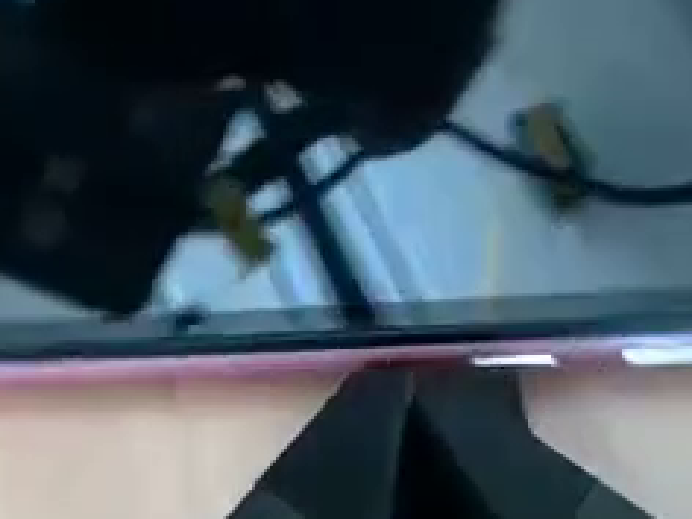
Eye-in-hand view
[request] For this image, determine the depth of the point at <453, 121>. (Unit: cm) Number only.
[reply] 11.0
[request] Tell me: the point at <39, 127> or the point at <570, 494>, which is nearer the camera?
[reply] point at <570, 494>
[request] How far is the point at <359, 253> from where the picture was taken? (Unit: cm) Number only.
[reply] 10.6
